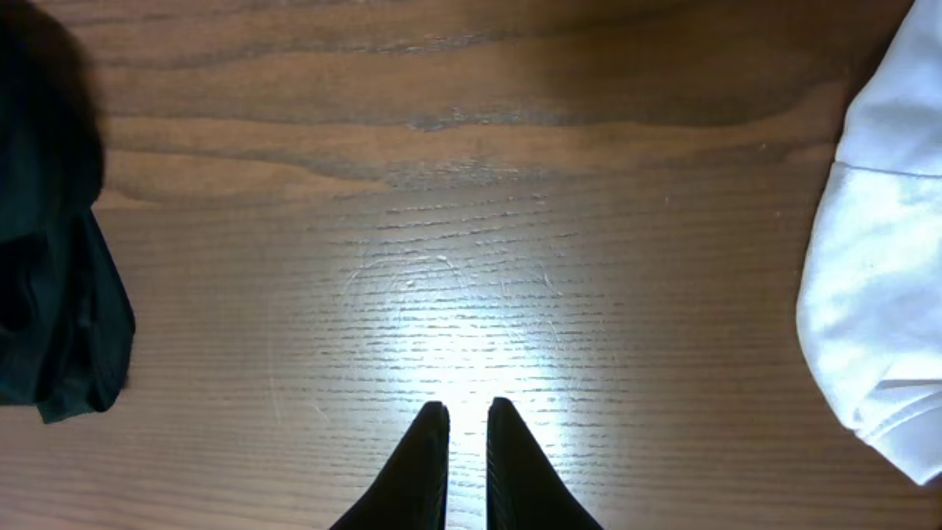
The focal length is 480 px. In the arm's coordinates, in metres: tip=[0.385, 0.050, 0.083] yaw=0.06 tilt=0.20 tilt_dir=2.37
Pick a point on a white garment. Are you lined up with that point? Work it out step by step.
White garment: at (872, 281)
Where the gripper would land: (501, 286)
Error right in the picture ≈ 0.119 m
Error up in the picture ≈ 0.014 m
Picture right, in the arm's axes = (cos(yaw), sin(yaw)) = (cos(0.06), sin(0.06)) = (0.998, 0.060)
Picture up, in the arm's axes = (-sin(yaw), cos(yaw)) = (-0.060, 0.998)
Move = error right × picture right + error up × picture up = 0.119 × (0.998, 0.060) + 0.014 × (-0.060, 0.998) = (0.118, 0.021) m
Target = tip + move = (0.385, 0.050) + (0.118, 0.021) = (0.503, 0.071) m
Distance to move = √(0.118² + 0.021²) = 0.120 m
Lined up (within 0.02 m)? 0.120 ≥ 0.02, so no
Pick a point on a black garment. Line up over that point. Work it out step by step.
Black garment: at (66, 317)
Where the gripper would land: (501, 286)
Error right in the picture ≈ -0.198 m
Error up in the picture ≈ -0.024 m
Picture right, in the arm's axes = (cos(yaw), sin(yaw)) = (cos(0.06), sin(0.06)) = (0.998, 0.060)
Picture up, in the arm's axes = (-sin(yaw), cos(yaw)) = (-0.060, 0.998)
Move = error right × picture right + error up × picture up = -0.198 × (0.998, 0.060) + (-0.024) × (-0.060, 0.998) = (-0.196, -0.036) m
Target = tip + move = (0.385, 0.050) + (-0.196, -0.036) = (0.189, 0.014) m
Distance to move = √((-0.196)² + (-0.036)²) = 0.199 m
Already lined up (within 0.02 m)? 0.199 ≥ 0.02, so no
